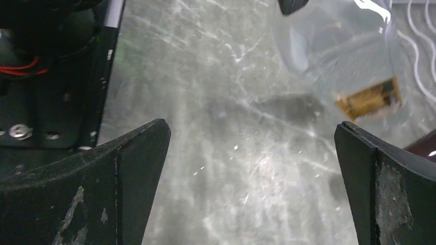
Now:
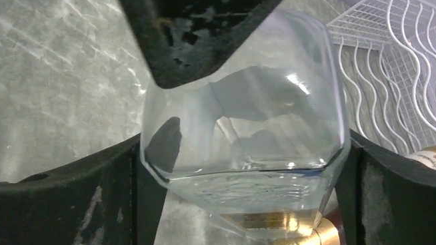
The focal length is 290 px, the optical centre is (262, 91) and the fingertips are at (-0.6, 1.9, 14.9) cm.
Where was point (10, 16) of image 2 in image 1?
[148, 16]
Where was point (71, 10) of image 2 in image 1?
[182, 6]
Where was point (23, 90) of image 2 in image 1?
[164, 65]
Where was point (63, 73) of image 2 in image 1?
[184, 51]
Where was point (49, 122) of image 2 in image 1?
[181, 85]
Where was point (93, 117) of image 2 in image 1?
[207, 80]
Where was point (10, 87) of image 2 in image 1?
[156, 63]
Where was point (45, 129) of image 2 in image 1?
[179, 90]
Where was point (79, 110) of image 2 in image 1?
[197, 76]
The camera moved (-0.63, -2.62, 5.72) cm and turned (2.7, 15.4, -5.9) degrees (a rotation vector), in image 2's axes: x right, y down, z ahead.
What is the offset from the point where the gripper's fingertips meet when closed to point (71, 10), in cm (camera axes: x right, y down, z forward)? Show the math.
In image 1: (182, 6)
Lens distortion: small, but the point shifts too little to triangulate reliably
Depth ≈ 22.6 cm
Right of the camera ≈ -15.1 cm
Down from the camera ≈ -6.4 cm
From the fingertips = (right, down, depth) − fingertips = (-15.1, -6.4, 22.6) − (-0.6, 1.9, 14.9) = (-14.5, -8.3, 7.7) cm
Between the fingers? no
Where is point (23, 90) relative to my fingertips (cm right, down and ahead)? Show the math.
In image 1: (164, 65)
Lens distortion: small
With the camera's turn undone = (164, 65) rotated by (-2.7, -15.4, 5.9) degrees = (70, 60)
Shift in x = 70 − 23 = 47 px
Pixels from centre = 70 − 262 = -192 px
Depth = (focal length × move right − pixels from centre × move ahead) ÷ shift = (290 × (-0.63) − (-192) × 5.72) ÷ 47 = (-182.7 − (-1098.24)) ÷ 47 = 915.54 ÷ 47 = 19.5 cm
Right of the camera ≈ -16.3 cm
Down from the camera ≈ -0.1 cm
From the fingertips = (right, down, depth) − fingertips = (-16.3, -0.1, 19.5) − (-0.6, 1.9, 14.9) = (-15.7, -2.0, 4.6) cm
Between the fingers? no
